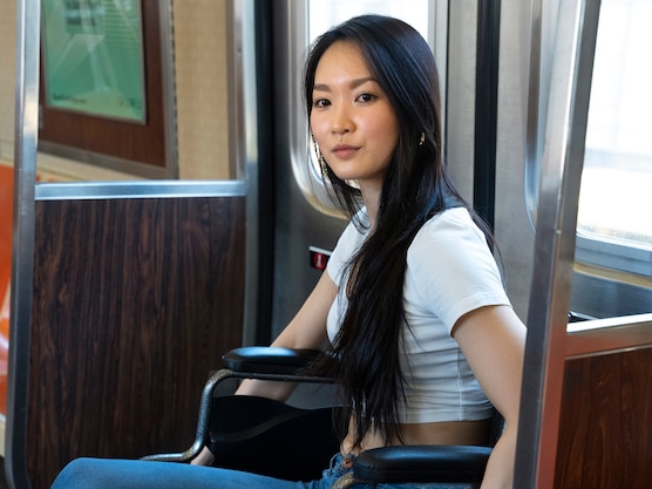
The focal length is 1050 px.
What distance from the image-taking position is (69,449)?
9.43 feet

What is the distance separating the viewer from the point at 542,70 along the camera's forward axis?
2191 mm

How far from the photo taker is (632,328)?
4.91ft

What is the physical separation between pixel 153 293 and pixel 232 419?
85 centimetres

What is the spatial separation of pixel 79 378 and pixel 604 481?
5.63ft

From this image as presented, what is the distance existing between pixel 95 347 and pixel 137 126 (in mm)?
1219

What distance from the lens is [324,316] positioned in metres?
2.31

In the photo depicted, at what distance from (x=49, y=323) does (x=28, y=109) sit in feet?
1.93

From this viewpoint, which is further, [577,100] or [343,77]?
[343,77]

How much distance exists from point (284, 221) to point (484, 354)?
1.60m

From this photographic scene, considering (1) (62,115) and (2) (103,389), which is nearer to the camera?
(2) (103,389)

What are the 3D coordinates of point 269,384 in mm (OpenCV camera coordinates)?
(-131, 322, 2415)

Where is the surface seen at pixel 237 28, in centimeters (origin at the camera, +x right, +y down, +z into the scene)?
(-26, -63, 306)

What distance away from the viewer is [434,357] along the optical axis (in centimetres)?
187

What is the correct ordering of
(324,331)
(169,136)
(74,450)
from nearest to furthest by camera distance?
(324,331) < (74,450) < (169,136)

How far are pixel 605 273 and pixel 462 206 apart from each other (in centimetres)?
39

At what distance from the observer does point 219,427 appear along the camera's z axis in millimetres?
2199

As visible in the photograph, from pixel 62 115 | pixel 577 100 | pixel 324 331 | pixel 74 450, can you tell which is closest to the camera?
pixel 577 100

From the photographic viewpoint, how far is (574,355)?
4.73 ft

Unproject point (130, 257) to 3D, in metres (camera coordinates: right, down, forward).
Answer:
(-0.54, 0.04, 2.90)

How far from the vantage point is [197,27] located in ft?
11.1

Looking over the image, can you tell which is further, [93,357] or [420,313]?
[93,357]

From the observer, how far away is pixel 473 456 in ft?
5.36
